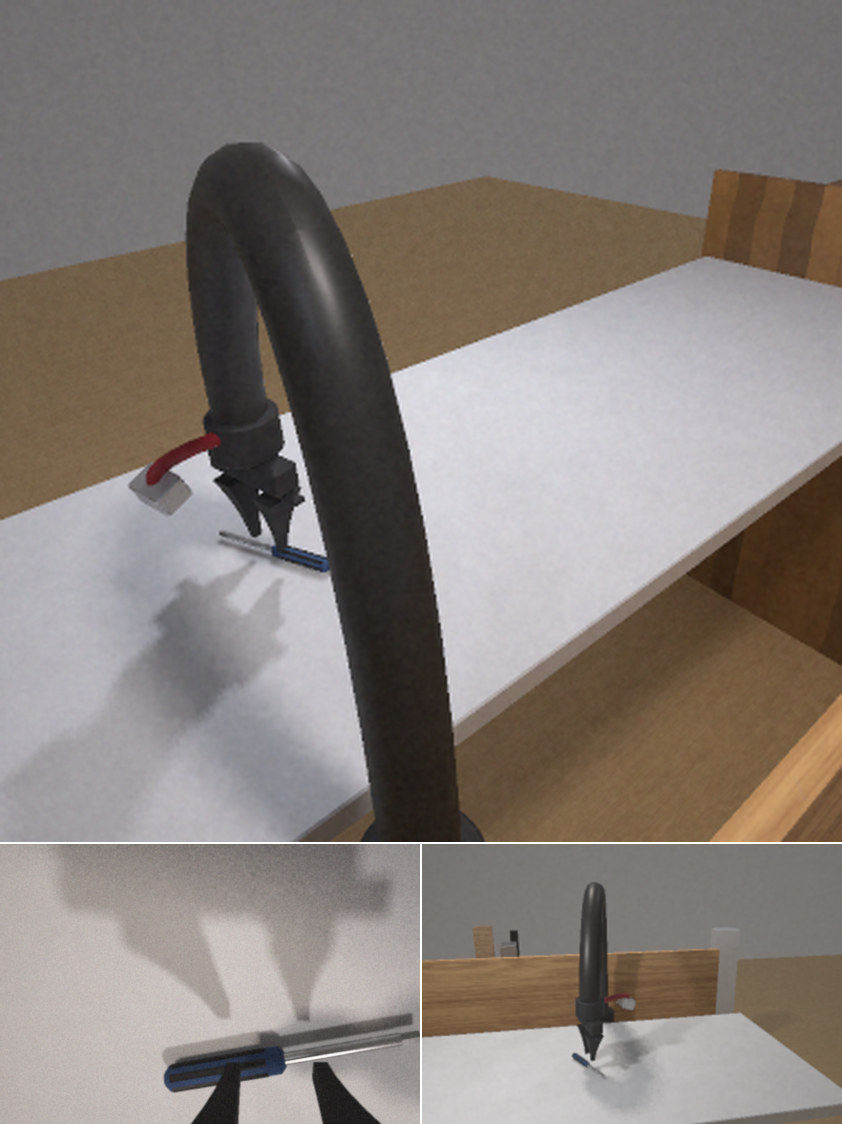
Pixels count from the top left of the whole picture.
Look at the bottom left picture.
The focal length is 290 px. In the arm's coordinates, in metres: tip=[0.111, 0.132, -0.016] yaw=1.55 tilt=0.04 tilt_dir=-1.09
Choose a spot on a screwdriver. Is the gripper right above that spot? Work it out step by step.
Screwdriver: pixel (272, 1061)
Going straight down, the gripper lands at: (274, 1038)
Offset right in the image ≈ -0.001 m
Offset up in the image ≈ -0.004 m
Image right, in the arm's axes = (cos(yaw), sin(yaw)) = (cos(1.55), sin(1.55)) = (0.021, 1.000)
Image up, in the arm's axes = (-sin(yaw), cos(yaw)) = (-1.000, 0.021)
Move = offset right × image right + offset up × image up = -0.001 × (0.021, 1.000) + (-0.004) × (-1.000, 0.021) = (0.004, -0.001) m
Target = tip + move = (0.111, 0.132) + (0.004, -0.001) = (0.115, 0.131) m
Length of the move = √(0.004² + (-0.001)²) = 0.004 m
Lined up (within 0.02 m)? 0.004 < 0.02, so yes
